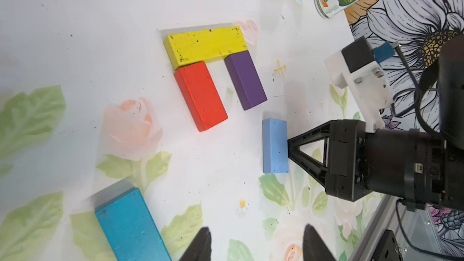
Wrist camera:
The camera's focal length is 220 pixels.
Input: am I lined up on the small light blue wooden block to within 3 centimetres
True or false?
Output: false
Input: Question for the scene: gripper goes 10 centimetres ahead in its facing direction — is the small light blue wooden block still beyond it? True or false?
Output: true
